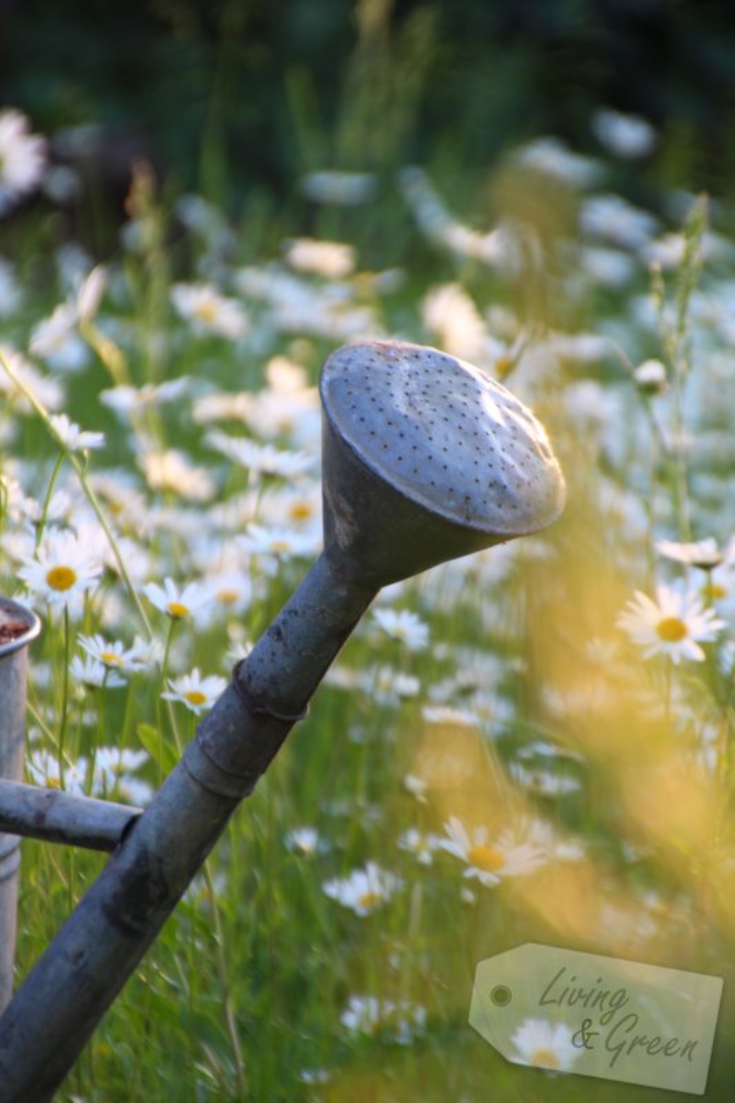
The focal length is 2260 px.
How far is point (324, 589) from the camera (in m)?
0.81
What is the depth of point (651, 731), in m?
1.10
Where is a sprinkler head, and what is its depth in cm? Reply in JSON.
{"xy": [425, 462], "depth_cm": 78.6}
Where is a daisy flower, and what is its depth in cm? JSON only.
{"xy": [669, 623], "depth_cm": 109.4}
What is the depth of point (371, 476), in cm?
78.1
